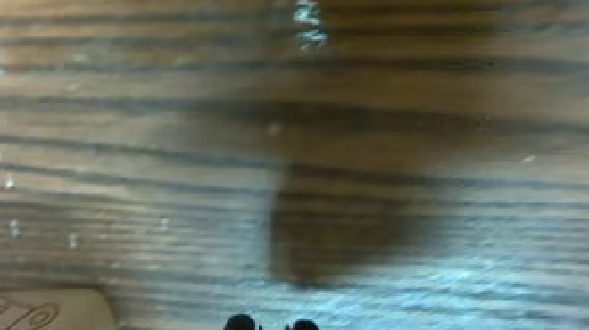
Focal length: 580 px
How far is the spot at pixel 256,273 from the spot at pixel 336,49 (mm)? Answer: Approximately 45 mm
If I drew a straight line from the spot at pixel 179,168 to the spot at pixel 106,41, how long would it be (mm)? Answer: Approximately 25 mm
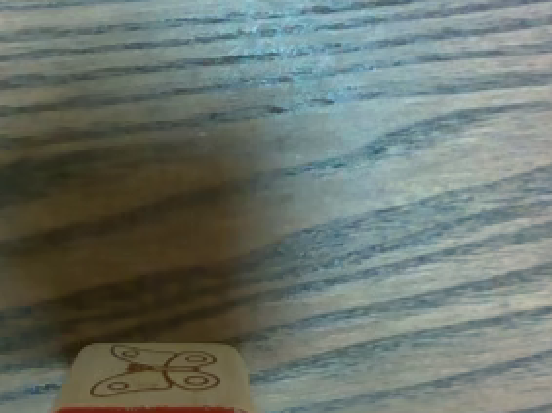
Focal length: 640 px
How far is the spot at pixel 465,322 from the spot at pixel 504,47 (mm)? Answer: Approximately 50 mm
If I drew a straight line from the spot at pixel 145,275 to the spot at pixel 486,398, how long would it be (mm)? Answer: Approximately 69 mm
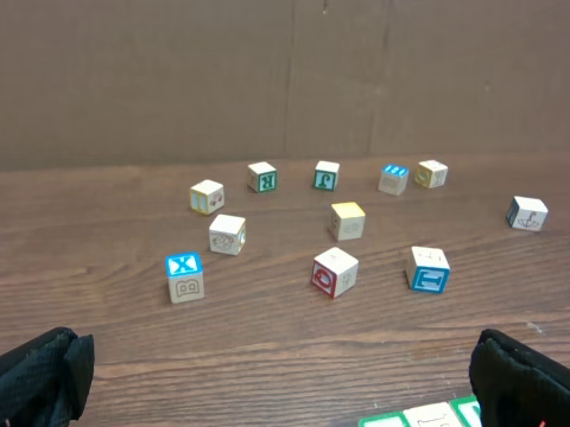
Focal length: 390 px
How far is the spot at pixel 168,329 from the spot at pixel 391,49 (mm)? Answer: Approximately 509 mm
If I drew a straight line from the spot at pixel 30,272 to the spot at pixel 398,57, how long would it be (mm)? Answer: Approximately 565 mm
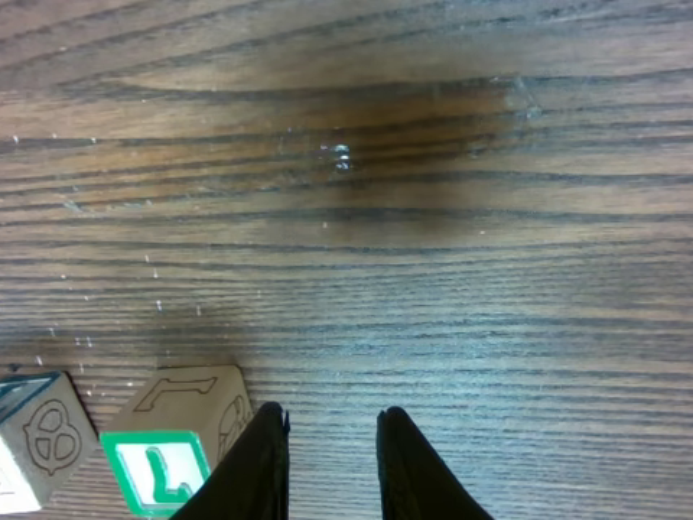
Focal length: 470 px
How far is the spot at pixel 208,327 from the spot at pixel 267,39 (mm)? Answer: Approximately 84 mm
If I drew a straight line from the spot at pixel 495,295 to the spot at pixel 84,259, how long would it be (mm)? Answer: Approximately 122 mm
